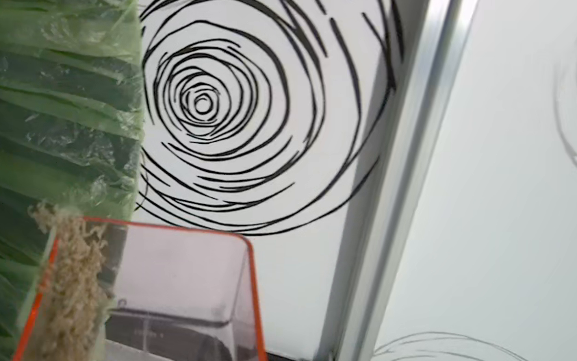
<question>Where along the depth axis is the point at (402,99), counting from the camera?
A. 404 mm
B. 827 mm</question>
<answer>A. 404 mm</answer>
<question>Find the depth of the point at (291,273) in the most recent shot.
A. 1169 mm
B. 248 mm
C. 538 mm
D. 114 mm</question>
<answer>C. 538 mm</answer>
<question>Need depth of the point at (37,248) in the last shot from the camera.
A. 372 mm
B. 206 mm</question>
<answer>B. 206 mm</answer>
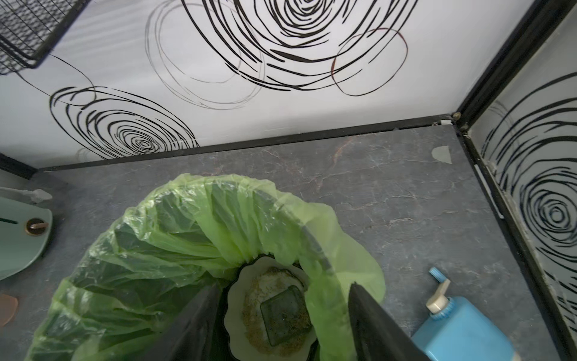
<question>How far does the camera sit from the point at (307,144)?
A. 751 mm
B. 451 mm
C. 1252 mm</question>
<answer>B. 451 mm</answer>
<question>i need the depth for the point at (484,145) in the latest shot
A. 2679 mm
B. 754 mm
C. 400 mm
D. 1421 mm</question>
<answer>C. 400 mm</answer>
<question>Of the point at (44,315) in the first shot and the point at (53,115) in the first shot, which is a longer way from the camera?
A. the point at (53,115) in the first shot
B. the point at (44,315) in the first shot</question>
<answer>A. the point at (53,115) in the first shot</answer>
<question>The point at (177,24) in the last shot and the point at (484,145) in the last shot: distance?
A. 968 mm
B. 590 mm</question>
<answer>B. 590 mm</answer>
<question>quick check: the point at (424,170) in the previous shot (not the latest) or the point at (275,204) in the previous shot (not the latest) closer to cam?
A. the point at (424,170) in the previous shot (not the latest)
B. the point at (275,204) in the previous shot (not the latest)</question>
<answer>A. the point at (424,170) in the previous shot (not the latest)</answer>
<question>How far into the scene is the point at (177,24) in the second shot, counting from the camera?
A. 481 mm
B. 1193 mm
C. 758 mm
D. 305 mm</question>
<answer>D. 305 mm</answer>
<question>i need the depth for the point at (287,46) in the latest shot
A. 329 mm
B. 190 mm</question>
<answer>A. 329 mm</answer>
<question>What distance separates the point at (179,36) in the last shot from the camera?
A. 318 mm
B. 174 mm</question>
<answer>A. 318 mm</answer>
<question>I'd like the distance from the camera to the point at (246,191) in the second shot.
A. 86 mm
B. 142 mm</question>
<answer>B. 142 mm</answer>
